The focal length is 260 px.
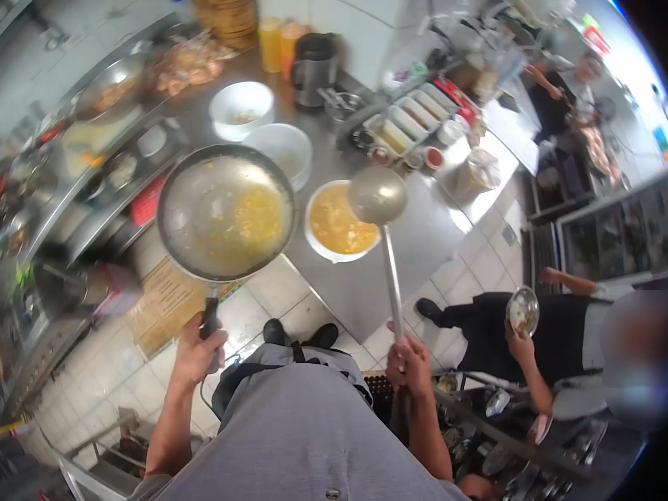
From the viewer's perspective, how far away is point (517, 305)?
67.3cm

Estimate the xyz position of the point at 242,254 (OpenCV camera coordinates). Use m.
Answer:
(-0.195, 0.008, 0.530)

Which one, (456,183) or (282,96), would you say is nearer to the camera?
(456,183)

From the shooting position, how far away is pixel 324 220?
1.968 feet

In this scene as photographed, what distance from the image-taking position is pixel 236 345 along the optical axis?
1.380 metres

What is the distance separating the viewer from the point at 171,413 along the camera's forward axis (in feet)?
0.977

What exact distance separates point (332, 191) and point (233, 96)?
45.2cm

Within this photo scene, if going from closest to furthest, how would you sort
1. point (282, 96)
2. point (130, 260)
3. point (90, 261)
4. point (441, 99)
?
point (441, 99) < point (282, 96) < point (90, 261) < point (130, 260)

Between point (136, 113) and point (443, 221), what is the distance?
114.1 centimetres

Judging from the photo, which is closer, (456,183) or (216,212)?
(216,212)

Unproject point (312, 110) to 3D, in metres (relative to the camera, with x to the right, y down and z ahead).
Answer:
(-0.058, -0.443, 0.726)

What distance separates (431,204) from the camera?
2.381 feet

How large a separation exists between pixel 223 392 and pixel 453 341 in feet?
5.202

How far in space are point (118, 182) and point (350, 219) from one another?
1.170 meters

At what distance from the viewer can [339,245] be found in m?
0.598

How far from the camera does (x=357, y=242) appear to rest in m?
0.605

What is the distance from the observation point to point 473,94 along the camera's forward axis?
0.785 meters

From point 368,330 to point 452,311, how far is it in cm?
98.2

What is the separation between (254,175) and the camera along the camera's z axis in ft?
1.775

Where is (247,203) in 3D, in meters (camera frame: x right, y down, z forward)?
(-0.192, -0.107, 0.551)

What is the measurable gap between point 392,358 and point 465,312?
1.132 metres

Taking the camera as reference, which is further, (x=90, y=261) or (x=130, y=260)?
(x=130, y=260)

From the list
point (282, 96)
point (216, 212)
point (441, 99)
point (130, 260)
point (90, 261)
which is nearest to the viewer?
point (216, 212)
